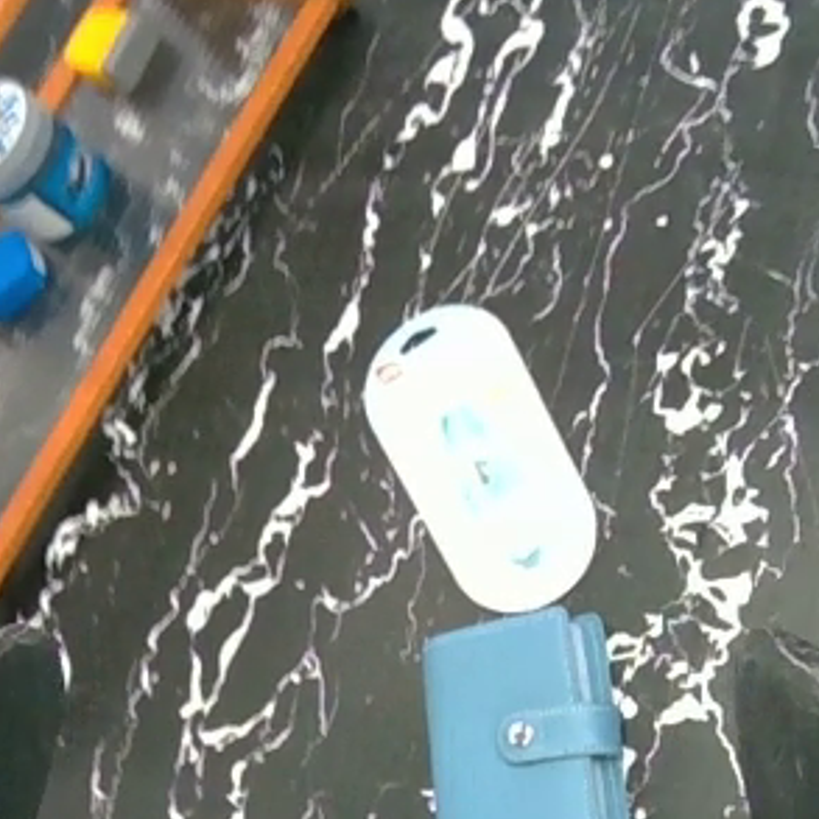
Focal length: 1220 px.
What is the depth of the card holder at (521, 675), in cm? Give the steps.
Real span ≈ 8.1 cm
Opposite edges: (431, 756), (623, 737)
Span in the image = √((623 - 431)² + (756 - 737)²) = 193 px
Distance = focal length · real span / span in the image = 1220 · 8.1 / 193 = 51.2 cm
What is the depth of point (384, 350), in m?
0.609
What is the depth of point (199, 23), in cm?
74.5
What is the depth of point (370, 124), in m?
0.668
